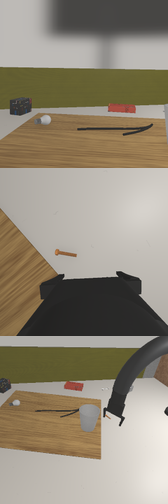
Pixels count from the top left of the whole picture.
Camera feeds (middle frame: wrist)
From the camera, how far is the bolt at (64, 253)? (Unit: millimeters) Answer: 161
So how far away from us is the point at (137, 249) in this picture? (Unit: millimeters) Answer: 159
Tell me the distance between the camera and the point at (63, 258). (Unit: millimeters) Answer: 169
Would you say the point at (47, 253) sits under 100 millimeters away from the camera? Answer: no
distance camera the point at (94, 248)
(Unit: millimeters) Answer: 164
Based on this photo, what's the distance between the bolt at (64, 253) and the point at (124, 257)? (Unit: millimeters) Answer: 100
Is the camera more than 120 millimeters away from the point at (124, 257)? Answer: yes
What's the range from the camera to the point at (164, 310)? (Unit: millimeters) Answer: 172
